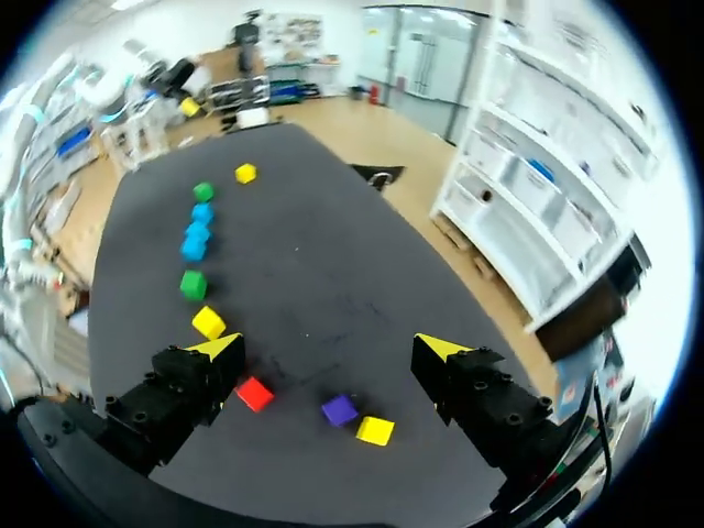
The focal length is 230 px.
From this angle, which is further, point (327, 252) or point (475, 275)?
point (475, 275)

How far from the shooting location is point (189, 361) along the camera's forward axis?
2.62 inches

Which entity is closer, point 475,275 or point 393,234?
point 393,234

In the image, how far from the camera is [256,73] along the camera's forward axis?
8.783 feet

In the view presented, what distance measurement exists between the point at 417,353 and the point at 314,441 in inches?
8.50

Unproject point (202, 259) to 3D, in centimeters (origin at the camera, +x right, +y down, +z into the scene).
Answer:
(-23.0, 0.6, 35.5)

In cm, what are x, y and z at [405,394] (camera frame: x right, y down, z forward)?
(9.1, 18.3, 25.8)

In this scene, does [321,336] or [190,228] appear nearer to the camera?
[321,336]

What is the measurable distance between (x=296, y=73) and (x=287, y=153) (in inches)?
165.27

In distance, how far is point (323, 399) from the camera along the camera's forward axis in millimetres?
247

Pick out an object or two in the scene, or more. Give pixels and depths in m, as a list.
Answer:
- purple cube (339, 410): 0.215 m
- red cube (254, 392): 0.216 m

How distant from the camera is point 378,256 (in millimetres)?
401

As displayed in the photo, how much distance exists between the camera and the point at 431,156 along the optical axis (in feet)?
8.460

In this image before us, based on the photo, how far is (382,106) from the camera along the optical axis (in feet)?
12.906

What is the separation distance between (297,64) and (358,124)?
6.246ft

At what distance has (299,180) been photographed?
1.717ft

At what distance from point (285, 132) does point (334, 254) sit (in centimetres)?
55.3

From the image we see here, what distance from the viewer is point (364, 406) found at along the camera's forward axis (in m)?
0.245
